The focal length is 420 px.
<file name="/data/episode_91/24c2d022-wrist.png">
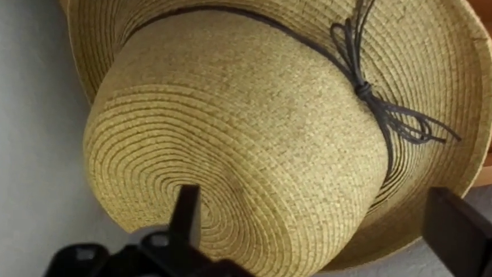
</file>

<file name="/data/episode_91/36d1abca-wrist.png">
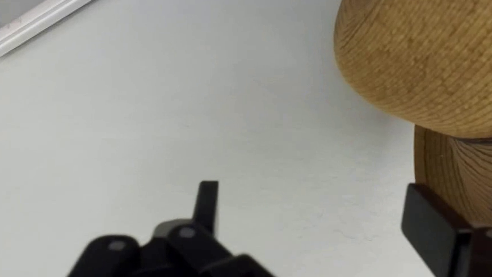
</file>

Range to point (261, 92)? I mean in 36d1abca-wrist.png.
510 millimetres
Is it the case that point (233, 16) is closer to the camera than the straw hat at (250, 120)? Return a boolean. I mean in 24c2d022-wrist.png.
false
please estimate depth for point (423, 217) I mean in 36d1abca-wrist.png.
148 millimetres
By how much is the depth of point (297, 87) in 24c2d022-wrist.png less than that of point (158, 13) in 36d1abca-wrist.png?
354 millimetres
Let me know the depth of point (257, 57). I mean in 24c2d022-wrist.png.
211 millimetres
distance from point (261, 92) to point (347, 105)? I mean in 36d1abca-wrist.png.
102 millimetres
